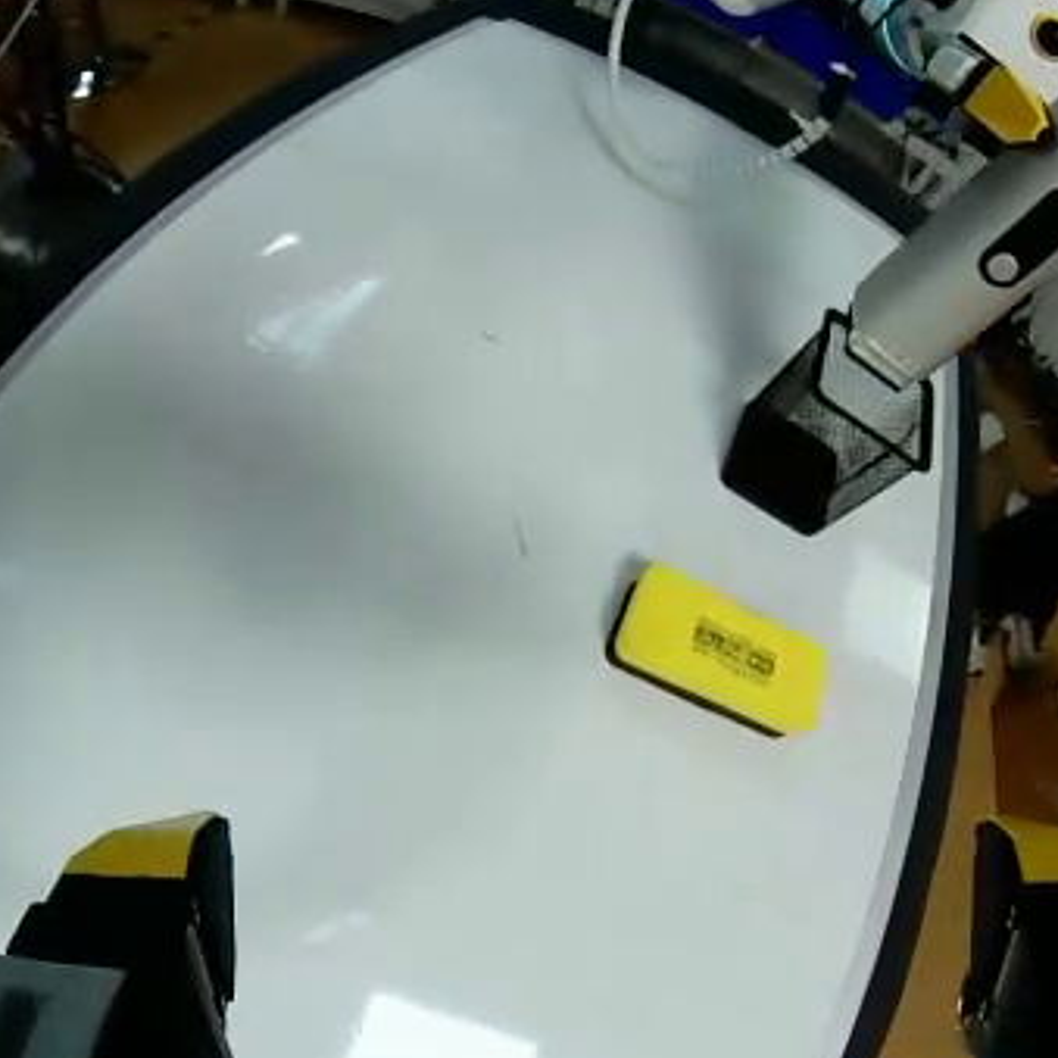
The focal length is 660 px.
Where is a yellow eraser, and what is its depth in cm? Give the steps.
Pixel: (694, 641)
Edge pixels: (700, 703), (746, 611)
Span in pixels = √((746 − 700)² + (703 − 611)²) = 103 px
Actual span ≈ 5.0 cm
Depth = focal length × actual span ÷ span in pixels = 660 × 5.0 ÷ 103 = 32.0 cm
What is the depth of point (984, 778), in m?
1.367
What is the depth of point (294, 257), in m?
0.338
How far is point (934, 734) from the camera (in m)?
0.366
